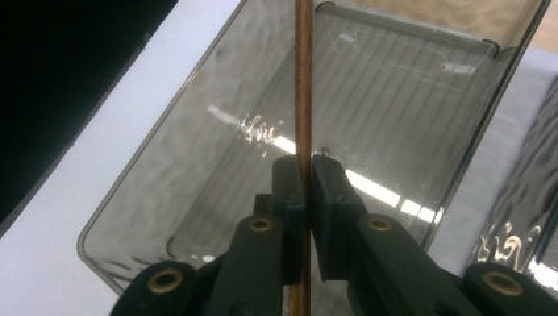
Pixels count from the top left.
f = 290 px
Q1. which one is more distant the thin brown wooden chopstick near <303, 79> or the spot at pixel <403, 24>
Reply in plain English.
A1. Depth comparison of the thin brown wooden chopstick near <303, 79> and the spot at pixel <403, 24>: the farther is the spot at pixel <403, 24>.

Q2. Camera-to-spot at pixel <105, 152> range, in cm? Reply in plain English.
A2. From the lens, the spot at pixel <105, 152> is about 27.6 cm away.

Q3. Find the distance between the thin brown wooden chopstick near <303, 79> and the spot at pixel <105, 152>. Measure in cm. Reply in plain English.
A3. As the crow flies, the thin brown wooden chopstick near <303, 79> to the spot at pixel <105, 152> is 25.6 cm.

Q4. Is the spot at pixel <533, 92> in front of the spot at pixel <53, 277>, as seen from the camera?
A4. Yes

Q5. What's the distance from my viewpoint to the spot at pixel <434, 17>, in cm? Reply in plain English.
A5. The depth of the spot at pixel <434, 17> is 21.2 cm.

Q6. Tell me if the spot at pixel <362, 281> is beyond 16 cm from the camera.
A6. No

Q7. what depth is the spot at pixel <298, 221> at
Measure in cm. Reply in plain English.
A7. The distance from the camera to the spot at pixel <298, 221> is 7.0 cm.

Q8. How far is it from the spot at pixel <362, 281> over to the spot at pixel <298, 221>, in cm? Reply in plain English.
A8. The Euclidean distance from the spot at pixel <362, 281> to the spot at pixel <298, 221> measures 2.0 cm.

